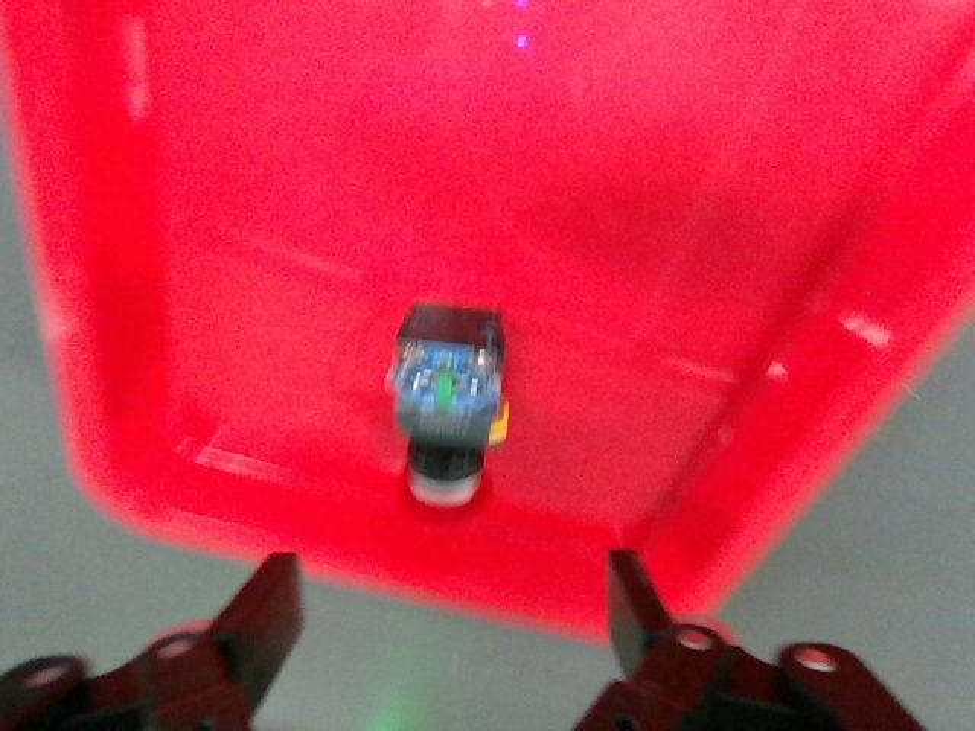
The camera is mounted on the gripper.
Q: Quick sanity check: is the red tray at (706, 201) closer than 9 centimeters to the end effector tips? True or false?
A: False
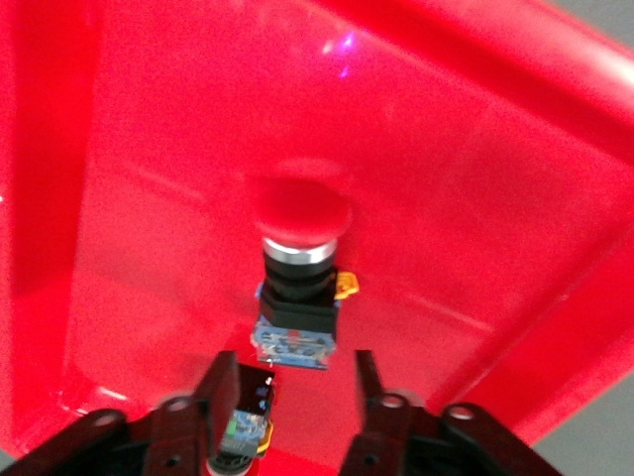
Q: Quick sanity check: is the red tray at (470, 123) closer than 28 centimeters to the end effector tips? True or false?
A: True
